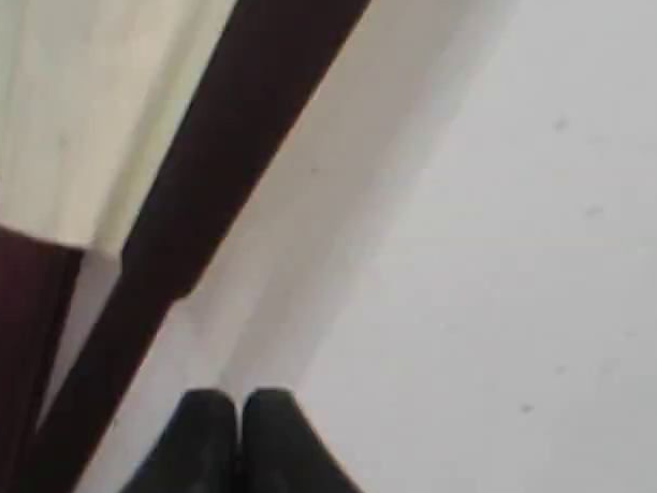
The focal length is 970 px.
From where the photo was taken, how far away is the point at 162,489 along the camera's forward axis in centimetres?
8.8

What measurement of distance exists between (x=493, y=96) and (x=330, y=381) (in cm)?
5.0

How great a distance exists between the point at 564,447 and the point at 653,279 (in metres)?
0.027

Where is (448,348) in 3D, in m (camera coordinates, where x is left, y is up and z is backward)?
(-0.017, -0.015, -0.144)

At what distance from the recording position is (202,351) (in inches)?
6.26

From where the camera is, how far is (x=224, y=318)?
15.6 cm

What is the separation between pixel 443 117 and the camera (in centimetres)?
13.6

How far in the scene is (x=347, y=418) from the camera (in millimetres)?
151

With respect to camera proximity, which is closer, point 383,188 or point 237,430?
point 237,430

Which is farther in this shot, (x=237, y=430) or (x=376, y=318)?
(x=376, y=318)

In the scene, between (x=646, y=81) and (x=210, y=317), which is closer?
(x=646, y=81)

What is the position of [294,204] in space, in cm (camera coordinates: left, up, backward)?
(0.5, 0.6, -14.7)

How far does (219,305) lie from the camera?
0.513ft

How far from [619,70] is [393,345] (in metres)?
0.049

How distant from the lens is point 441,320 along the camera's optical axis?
143 millimetres

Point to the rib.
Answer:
(225, 141)

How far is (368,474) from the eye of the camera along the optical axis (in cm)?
15.2

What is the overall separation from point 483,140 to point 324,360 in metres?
0.042
